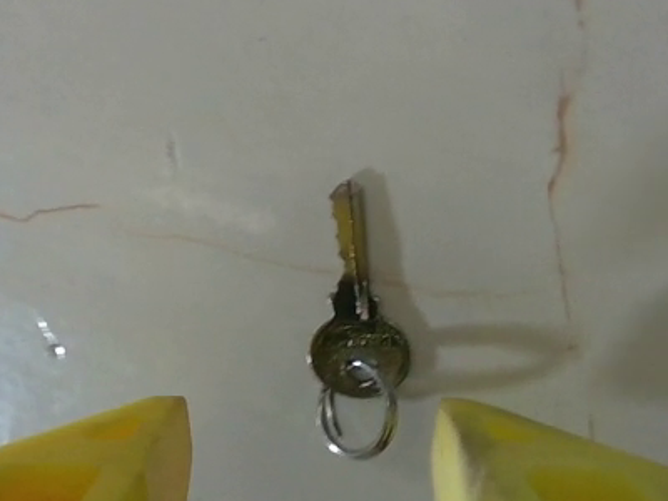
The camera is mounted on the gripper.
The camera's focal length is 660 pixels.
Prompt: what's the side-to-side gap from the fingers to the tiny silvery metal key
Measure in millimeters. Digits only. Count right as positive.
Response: +8

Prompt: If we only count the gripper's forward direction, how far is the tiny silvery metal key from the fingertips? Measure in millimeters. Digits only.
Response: 11

